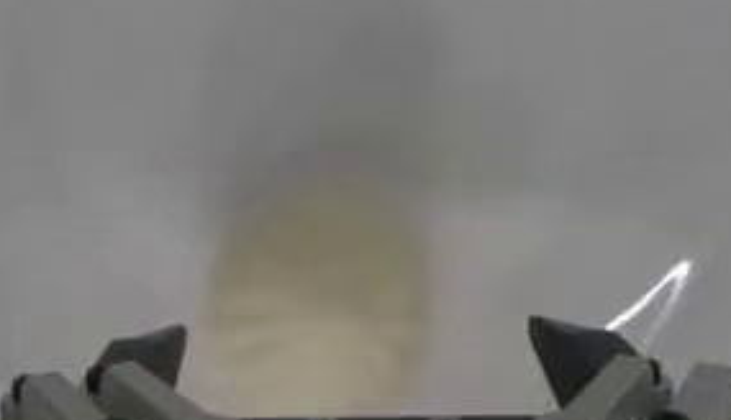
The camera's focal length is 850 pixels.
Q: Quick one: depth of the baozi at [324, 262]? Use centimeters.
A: about 30.8 cm
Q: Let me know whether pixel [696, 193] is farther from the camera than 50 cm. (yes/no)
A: no
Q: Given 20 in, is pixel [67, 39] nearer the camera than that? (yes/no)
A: yes
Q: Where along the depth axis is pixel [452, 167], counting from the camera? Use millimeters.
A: about 316 mm
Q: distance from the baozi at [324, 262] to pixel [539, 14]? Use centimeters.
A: about 12.2 cm
